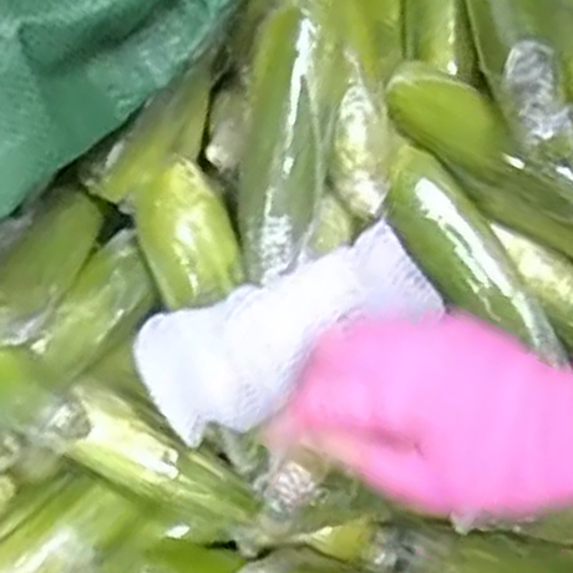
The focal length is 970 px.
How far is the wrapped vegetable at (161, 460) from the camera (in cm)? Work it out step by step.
Edges: (72, 392), (256, 500)
True span ≈ 13.6 cm
Span in pixels = sqrt((256 - 72)^2 + (500 - 392)^2) = 213 px
Depth = focal length * true span / span in pixels = 970 * 13.6 / 213 = 61.9 cm
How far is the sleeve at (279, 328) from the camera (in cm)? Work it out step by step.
Edges: (149, 396), (429, 281)
True span ≈ 18.8 cm
Span in pixels = sqrt((429 - 149)^2 + (396 - 281)^2) = 303 px
Depth = focal length * true span / span in pixels = 970 * 18.8 / 303 = 60.2 cm
